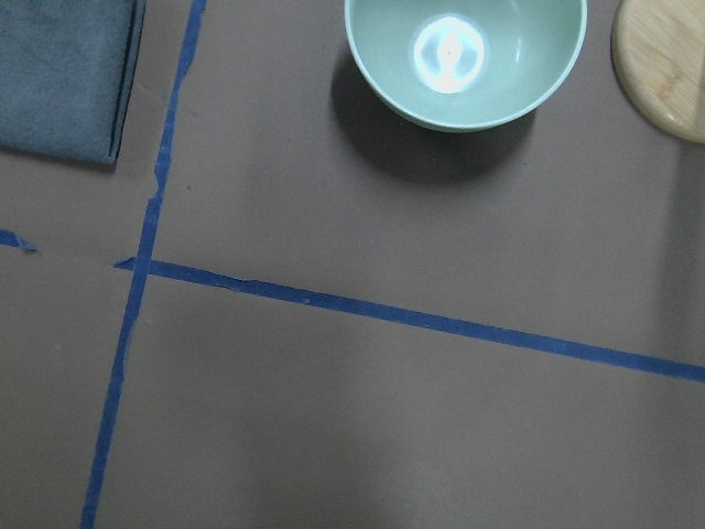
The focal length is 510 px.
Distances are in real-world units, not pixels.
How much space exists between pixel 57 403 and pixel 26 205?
135 millimetres

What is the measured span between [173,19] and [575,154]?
28.5cm

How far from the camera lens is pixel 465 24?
33.5 cm

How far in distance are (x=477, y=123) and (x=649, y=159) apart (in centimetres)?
13.8

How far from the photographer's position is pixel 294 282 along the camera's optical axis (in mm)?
339

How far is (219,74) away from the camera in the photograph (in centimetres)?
34.4

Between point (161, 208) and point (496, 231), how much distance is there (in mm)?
224

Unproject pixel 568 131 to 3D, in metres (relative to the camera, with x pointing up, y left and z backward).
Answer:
(0.087, -0.143, -0.338)

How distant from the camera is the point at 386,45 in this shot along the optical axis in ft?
1.059

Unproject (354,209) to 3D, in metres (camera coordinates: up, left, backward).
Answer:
(0.035, 0.000, -0.340)

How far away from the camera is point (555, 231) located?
0.336 m

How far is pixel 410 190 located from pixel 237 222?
0.118 metres

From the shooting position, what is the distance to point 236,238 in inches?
13.42

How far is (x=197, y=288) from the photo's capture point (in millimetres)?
341

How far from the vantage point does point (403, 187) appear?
1.113ft

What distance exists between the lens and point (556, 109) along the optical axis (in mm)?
338

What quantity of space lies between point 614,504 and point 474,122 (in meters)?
0.262

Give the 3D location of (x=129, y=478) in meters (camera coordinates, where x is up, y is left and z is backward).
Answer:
(-0.144, 0.149, -0.338)
